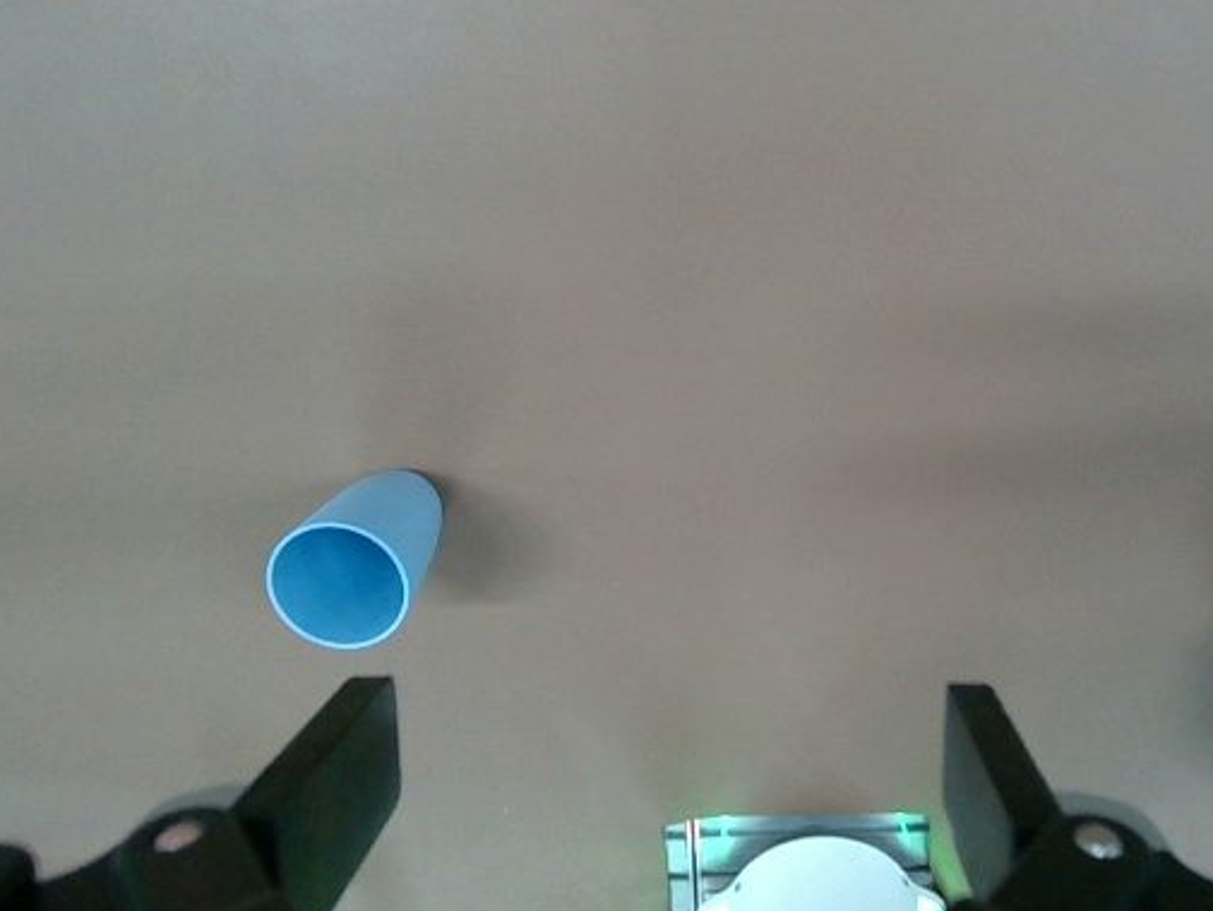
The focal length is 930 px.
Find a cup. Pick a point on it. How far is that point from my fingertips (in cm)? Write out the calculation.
Where the fingertips would meet: at (679, 705), depth ≈ 16.4 cm
Cup: at (347, 573), depth ≈ 56.3 cm
Forward = object depth − fingertip depth = 56.3 − 16.4 = 39.9 cm
Right of the fingertips ≈ -22.9 cm
Down from the fingertips ≈ 6.6 cm
Total distance = √(forward² + right² + down²) = √(39.9² + (-22.9)² + 6.6²) = 46.5 cm
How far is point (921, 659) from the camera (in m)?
0.641
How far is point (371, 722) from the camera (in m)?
0.139
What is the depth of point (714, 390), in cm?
58.3
